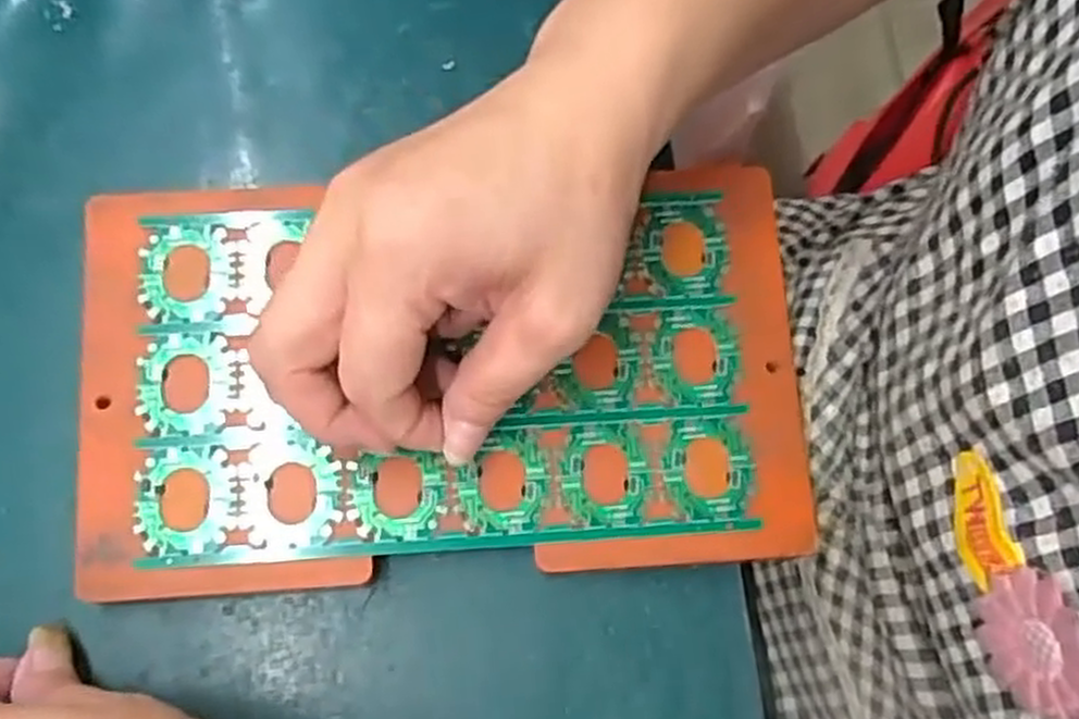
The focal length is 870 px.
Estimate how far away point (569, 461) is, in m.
0.290
